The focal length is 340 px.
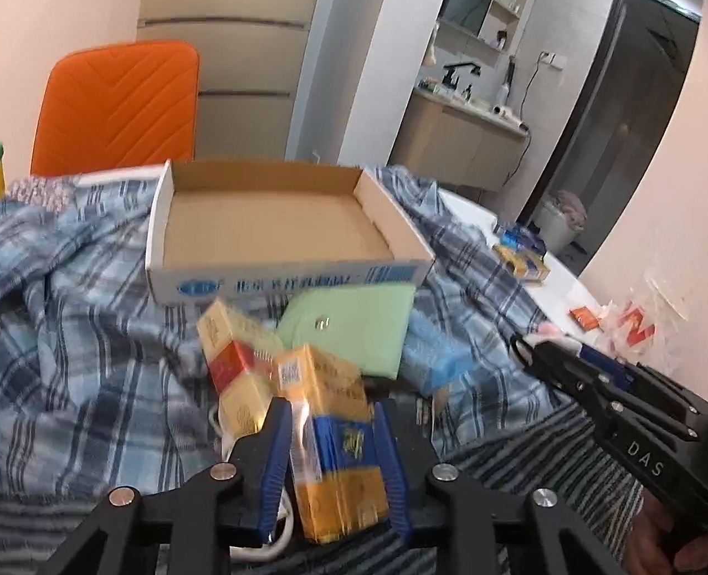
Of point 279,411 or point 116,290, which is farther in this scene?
point 116,290

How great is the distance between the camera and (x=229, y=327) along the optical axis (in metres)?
0.170

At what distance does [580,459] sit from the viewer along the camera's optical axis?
174 mm

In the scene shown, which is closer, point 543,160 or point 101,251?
point 101,251

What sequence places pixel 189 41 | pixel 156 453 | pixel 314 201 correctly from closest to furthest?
pixel 156 453
pixel 314 201
pixel 189 41

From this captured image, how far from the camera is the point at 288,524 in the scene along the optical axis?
112 millimetres

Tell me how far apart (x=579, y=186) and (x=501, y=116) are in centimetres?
152.9

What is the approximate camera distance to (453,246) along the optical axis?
0.365 metres

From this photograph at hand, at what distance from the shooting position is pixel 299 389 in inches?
5.41

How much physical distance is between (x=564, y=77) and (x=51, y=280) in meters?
2.246

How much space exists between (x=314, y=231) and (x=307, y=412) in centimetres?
24.5

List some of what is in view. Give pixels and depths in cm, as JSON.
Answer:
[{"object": "yellow-and-blue pack", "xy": [335, 449], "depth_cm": 12.7}]

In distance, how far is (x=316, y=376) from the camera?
0.141 metres

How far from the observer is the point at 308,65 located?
1.345 m

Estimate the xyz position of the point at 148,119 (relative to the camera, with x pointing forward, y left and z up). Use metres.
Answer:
(0.478, 0.359, 0.315)

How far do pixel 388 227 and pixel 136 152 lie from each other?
496 mm

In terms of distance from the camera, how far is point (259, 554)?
96 millimetres

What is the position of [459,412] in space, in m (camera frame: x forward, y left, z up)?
(0.227, -0.078, -0.089)
